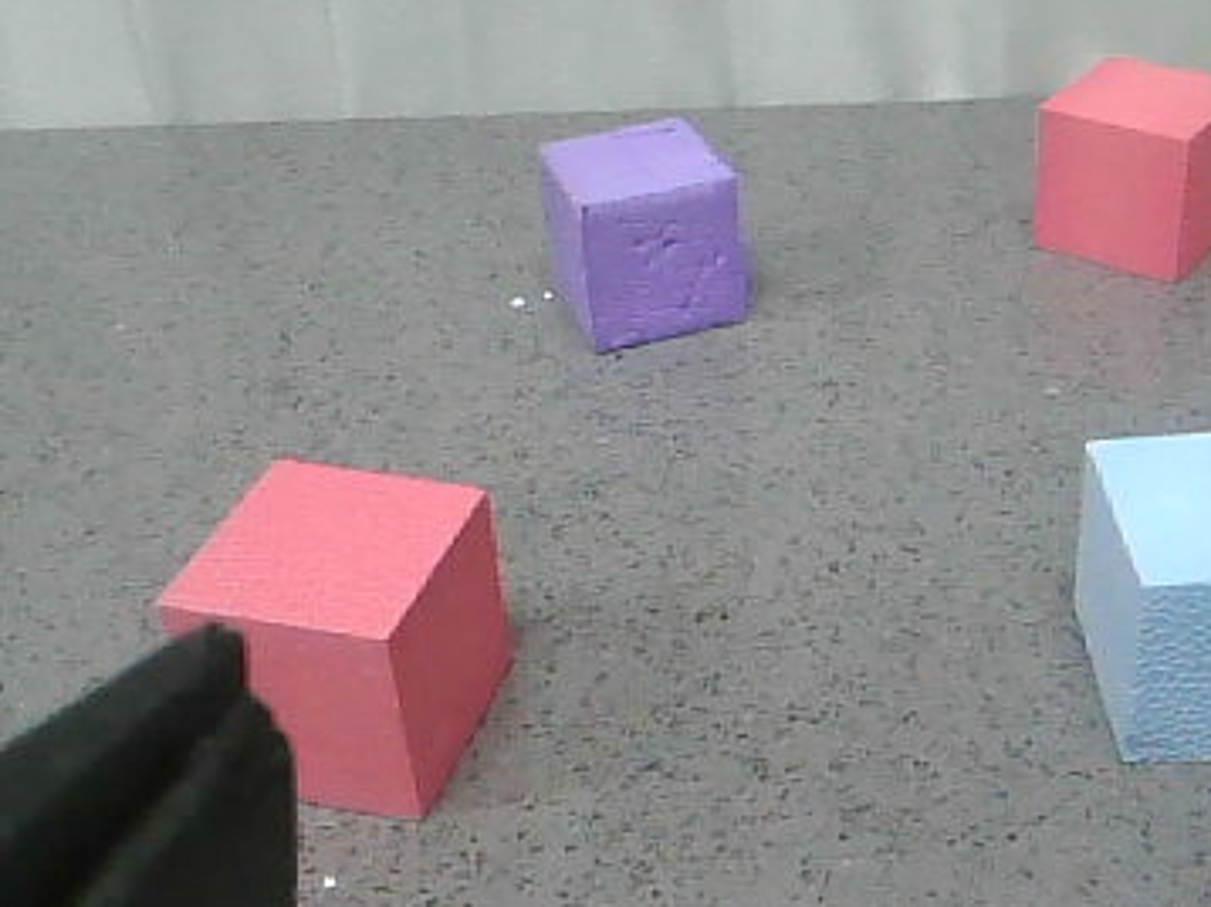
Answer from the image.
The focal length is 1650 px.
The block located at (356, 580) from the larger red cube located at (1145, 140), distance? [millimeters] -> 337 millimeters.
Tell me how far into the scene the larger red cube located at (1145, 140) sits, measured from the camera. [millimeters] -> 605 millimeters.
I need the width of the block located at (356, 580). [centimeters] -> 9.4 centimeters.
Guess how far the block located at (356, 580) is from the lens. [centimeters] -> 40.0 centimeters.
